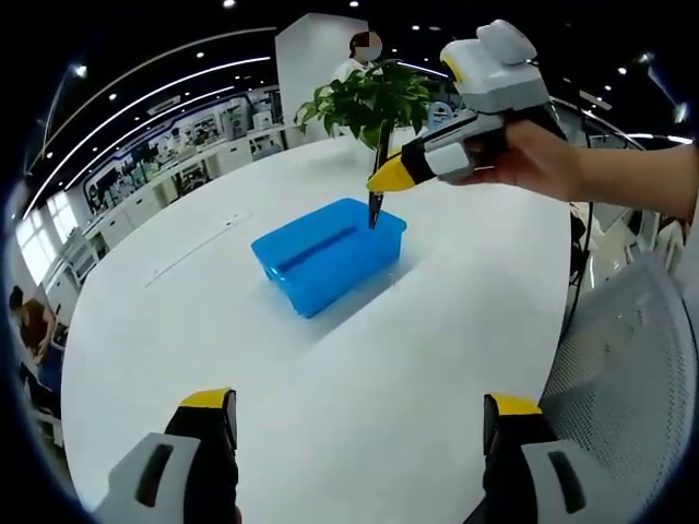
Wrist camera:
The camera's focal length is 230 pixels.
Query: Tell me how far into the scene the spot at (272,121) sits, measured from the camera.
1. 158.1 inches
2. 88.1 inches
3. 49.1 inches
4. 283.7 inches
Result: 2. 88.1 inches
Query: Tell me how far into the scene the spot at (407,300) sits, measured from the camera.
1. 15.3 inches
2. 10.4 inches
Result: 2. 10.4 inches
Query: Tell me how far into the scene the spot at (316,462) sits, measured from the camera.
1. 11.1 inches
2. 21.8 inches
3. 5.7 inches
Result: 3. 5.7 inches
